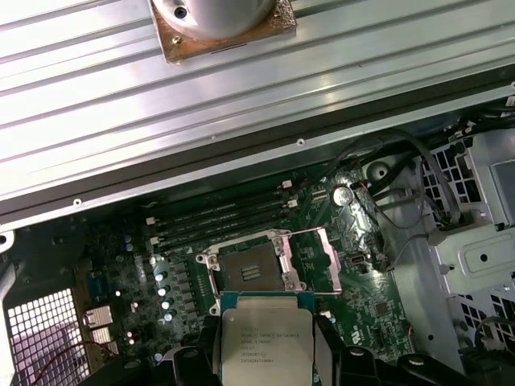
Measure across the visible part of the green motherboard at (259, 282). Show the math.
Physical size ≈ 28.2 cm
Opposite edges: (112, 314), (384, 256)
Apparent size = sqrt((384 - 112)^2 + (314 - 256)^2) = 278 px
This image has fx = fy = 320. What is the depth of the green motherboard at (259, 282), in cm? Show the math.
Depth = focal length * physical size / apparent size = 320 * 28.2 / 278 = 32.5 cm
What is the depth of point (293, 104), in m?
0.365
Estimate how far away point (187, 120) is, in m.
0.365
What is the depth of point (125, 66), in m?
0.367
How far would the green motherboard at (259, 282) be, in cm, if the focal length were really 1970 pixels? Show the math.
Depth = focal length * physical size / apparent size = 1970 * 28.2 / 278 = 199.8 cm
